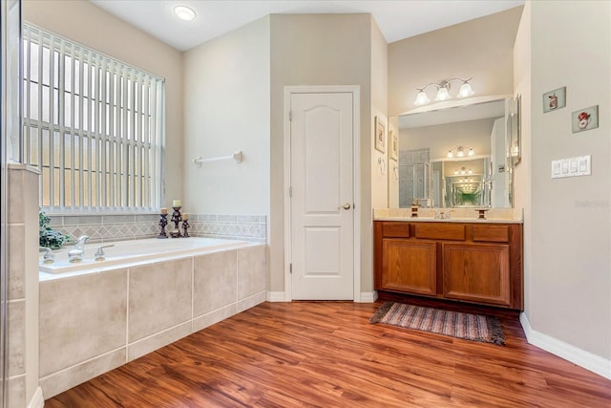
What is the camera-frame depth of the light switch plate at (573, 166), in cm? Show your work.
Edges: (550, 169), (591, 164)
True size across the view ≈ 23.5 cm
Size in pixels = √((591 − 550)² + (169 − 164)²) = 41 px
Focal length ≈ 300 px
Distance = focal length × true size ÷ size in pixels = 300 × 23.5 ÷ 41 = 172.0 cm
